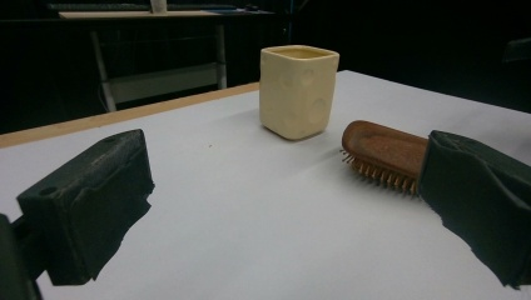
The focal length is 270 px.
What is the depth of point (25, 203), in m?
0.056
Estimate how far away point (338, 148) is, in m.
0.362
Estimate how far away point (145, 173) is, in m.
0.088
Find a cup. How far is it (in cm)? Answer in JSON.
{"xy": [297, 66], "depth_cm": 31.4}
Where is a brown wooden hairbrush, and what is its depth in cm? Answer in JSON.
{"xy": [383, 151], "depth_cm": 26.4}
